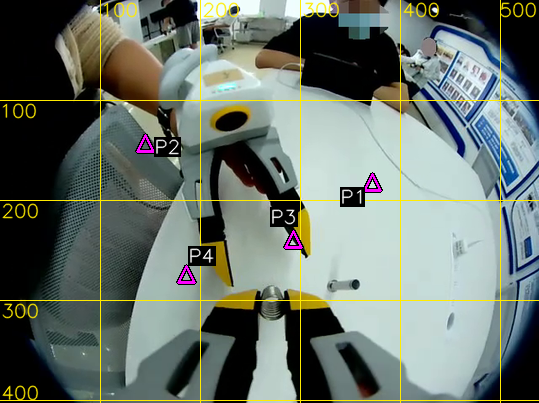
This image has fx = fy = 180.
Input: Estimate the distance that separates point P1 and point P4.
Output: About 330 mm apart.
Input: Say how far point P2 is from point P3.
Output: Somewhere around 222 mm.
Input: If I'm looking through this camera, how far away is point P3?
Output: About 171 mm.
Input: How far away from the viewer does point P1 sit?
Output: 285 mm from the camera.
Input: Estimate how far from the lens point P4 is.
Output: Close to 193 mm.
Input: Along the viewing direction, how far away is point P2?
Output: Depth: 179 mm.
